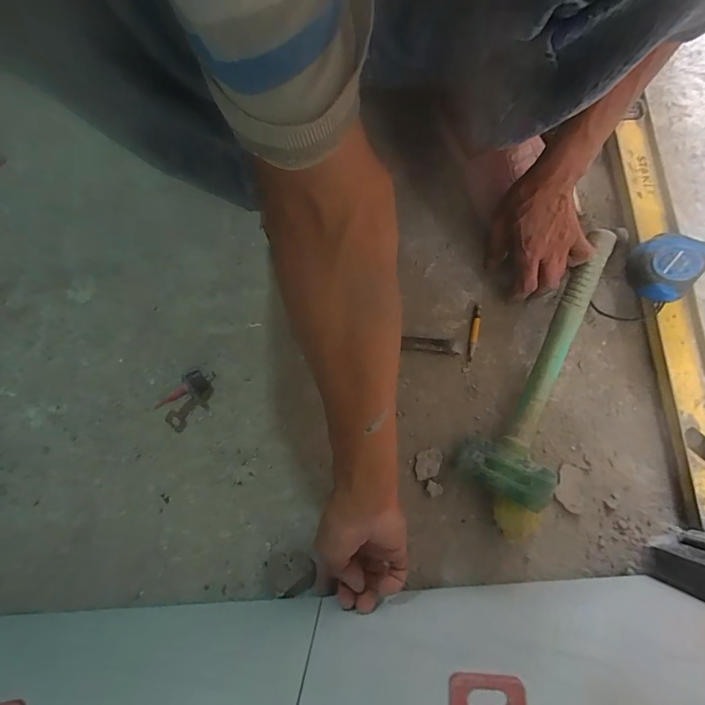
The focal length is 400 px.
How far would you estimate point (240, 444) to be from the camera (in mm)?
460

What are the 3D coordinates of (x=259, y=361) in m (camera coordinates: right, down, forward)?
(-0.112, 0.011, 0.483)

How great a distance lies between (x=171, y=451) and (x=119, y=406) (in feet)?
0.277

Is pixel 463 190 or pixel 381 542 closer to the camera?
pixel 381 542

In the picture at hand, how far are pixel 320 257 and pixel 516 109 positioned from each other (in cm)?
25.3

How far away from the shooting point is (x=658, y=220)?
498mm

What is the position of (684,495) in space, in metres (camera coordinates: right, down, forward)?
(0.358, 0.155, 0.432)

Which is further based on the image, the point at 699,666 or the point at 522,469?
the point at 522,469

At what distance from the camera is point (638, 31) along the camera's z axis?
0.728 feet

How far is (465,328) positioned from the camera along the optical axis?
19.37 inches

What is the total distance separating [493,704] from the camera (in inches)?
5.57

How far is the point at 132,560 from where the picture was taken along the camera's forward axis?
435 millimetres

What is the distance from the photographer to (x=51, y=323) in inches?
19.40

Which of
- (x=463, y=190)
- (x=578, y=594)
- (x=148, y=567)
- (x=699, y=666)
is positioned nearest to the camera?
(x=699, y=666)

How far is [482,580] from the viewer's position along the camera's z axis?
1.398 feet

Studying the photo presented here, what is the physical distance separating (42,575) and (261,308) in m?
0.377

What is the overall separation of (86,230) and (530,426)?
1.974 feet

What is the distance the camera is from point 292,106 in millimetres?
177

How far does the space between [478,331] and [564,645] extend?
0.306m

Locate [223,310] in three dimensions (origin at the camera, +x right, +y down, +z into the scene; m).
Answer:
(-0.160, -0.051, 0.496)

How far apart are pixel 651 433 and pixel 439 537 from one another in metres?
0.275

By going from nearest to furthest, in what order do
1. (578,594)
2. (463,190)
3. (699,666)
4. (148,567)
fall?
(699,666) → (578,594) → (148,567) → (463,190)

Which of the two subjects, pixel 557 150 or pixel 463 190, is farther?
pixel 463 190
